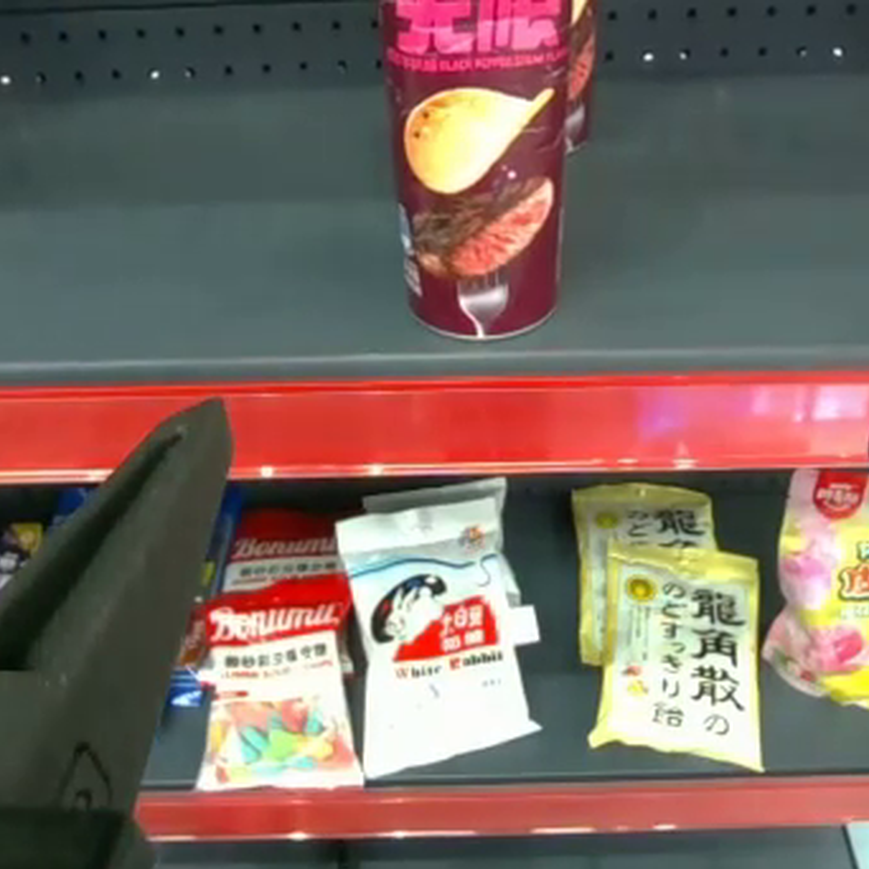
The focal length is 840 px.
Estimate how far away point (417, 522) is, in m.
0.727
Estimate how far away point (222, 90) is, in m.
0.545
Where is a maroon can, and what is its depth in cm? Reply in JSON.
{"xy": [476, 52], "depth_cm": 26.2}
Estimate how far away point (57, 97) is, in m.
0.545
